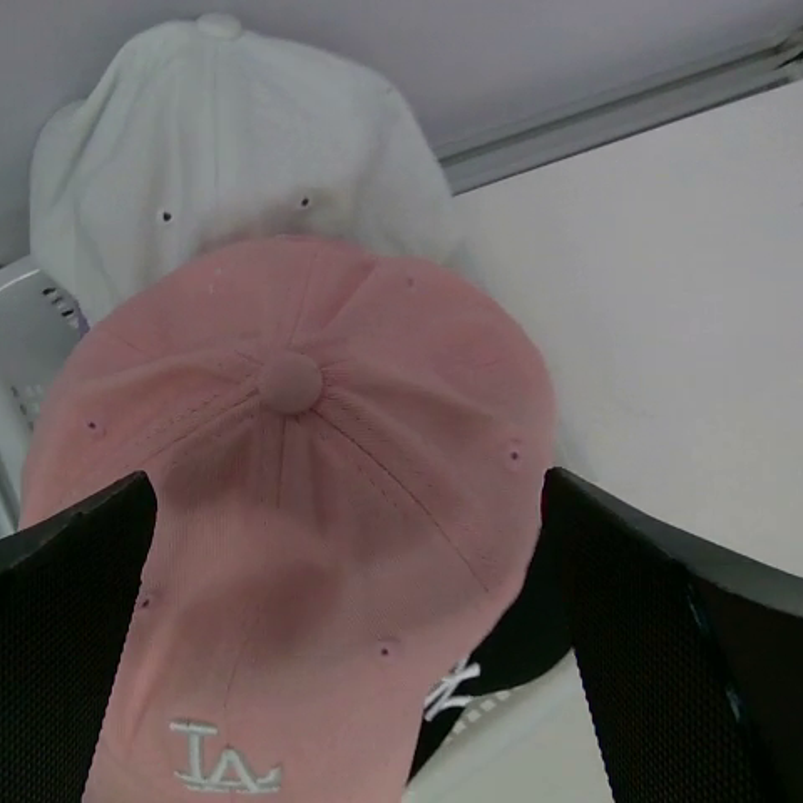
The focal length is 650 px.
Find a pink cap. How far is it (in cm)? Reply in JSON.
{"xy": [300, 502], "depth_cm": 17.9}
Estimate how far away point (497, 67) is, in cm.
42.3
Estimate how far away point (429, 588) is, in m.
0.18
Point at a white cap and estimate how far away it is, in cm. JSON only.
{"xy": [231, 153], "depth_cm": 24.6}
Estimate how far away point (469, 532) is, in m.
0.18
